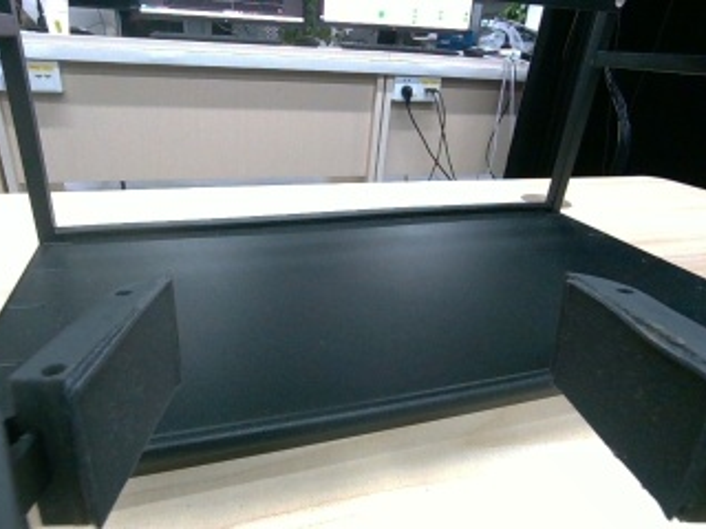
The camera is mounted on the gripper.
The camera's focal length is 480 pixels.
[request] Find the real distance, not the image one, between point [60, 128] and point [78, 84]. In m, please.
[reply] Roughly 0.13 m in a straight line.
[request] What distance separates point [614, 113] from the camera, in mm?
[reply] About 1240 mm from the camera.
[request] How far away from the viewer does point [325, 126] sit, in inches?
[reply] Depth: 58 in.
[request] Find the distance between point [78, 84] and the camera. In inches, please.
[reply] Close to 49 in.
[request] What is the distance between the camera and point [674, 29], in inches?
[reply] The depth is 43 in.
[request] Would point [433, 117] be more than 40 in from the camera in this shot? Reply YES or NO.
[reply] YES
